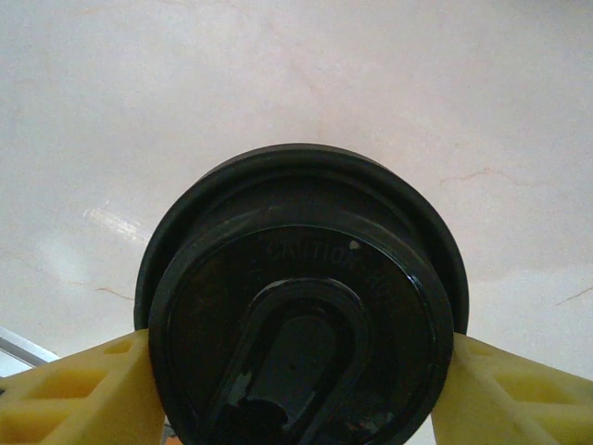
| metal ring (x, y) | Not in view. |
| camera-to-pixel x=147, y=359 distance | 0.082 metres. |
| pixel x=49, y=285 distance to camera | 0.255 metres. |
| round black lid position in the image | x=301, y=297 |
